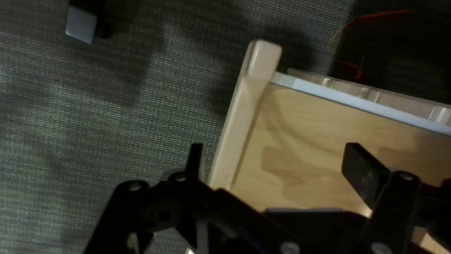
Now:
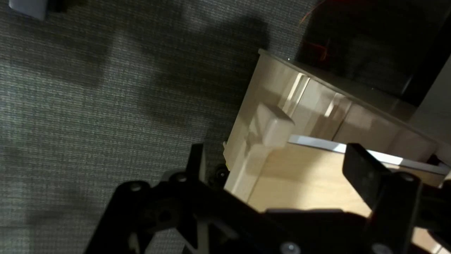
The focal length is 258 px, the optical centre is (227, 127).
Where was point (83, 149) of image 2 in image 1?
[116, 167]
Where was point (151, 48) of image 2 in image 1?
[183, 70]
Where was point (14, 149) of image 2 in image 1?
[57, 164]
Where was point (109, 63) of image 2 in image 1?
[144, 84]
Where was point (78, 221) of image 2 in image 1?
hidden
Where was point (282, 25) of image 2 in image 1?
[311, 45]
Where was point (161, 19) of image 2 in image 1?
[193, 43]
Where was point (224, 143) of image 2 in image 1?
hidden
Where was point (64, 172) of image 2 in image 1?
[98, 190]
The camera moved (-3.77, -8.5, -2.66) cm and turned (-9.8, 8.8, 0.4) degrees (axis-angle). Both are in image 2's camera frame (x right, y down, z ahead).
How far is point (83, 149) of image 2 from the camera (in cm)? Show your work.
Match in image 1: (116, 167)
Lens distortion: small
Corrected for the turn = (116, 167) rotated by (9.8, -8.8, -0.4) degrees = (67, 125)
Parallax in y = 125 - 149 = -24 px
Pixels from centre = 125 - 127 = -2 px
Depth = (focal length · move down - pixels from centre · move ahead) / parallax = (258 · (-8.5) - (-2) · (-2.66)) / (-24) = (-2193 - 5.32) / (-24) = -2198.32 / (-24) = 91.6 cm
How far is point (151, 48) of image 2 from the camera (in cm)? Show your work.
Match in image 1: (183, 70)
Lens distortion: small
Corrected for the turn = (183, 70) rotated by (9.8, -8.8, -0.4) degrees = (136, 18)
Parallax in y = 18 - 48 = -30 px
Pixels from centre = 18 - 127 = -109 px
Depth = (focal length · move down - pixels from centre · move ahead) / parallax = (258 · (-8.5) - (-109) · (-2.66)) / (-30) = (-2193 - 289.94) / (-30) = -2482.94 / (-30) = 82.8 cm
